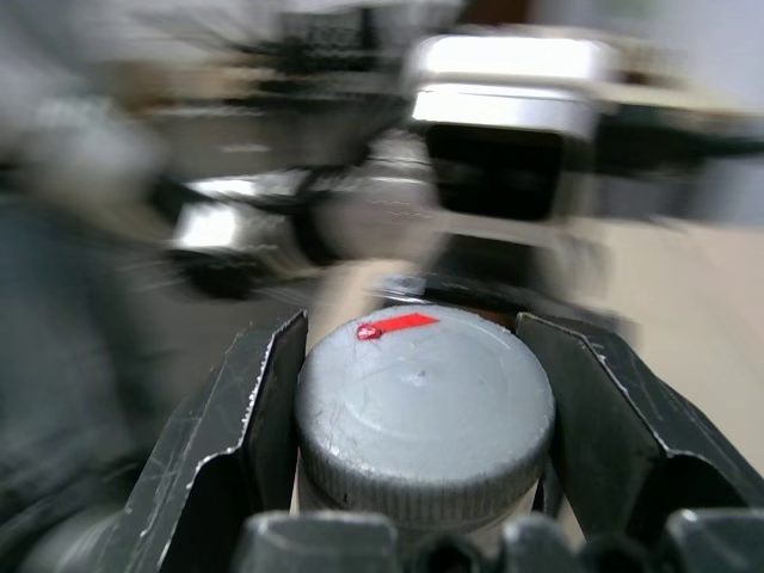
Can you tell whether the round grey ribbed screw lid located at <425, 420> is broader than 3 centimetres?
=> yes
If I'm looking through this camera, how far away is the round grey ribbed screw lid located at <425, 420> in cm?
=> 7.5 centimetres
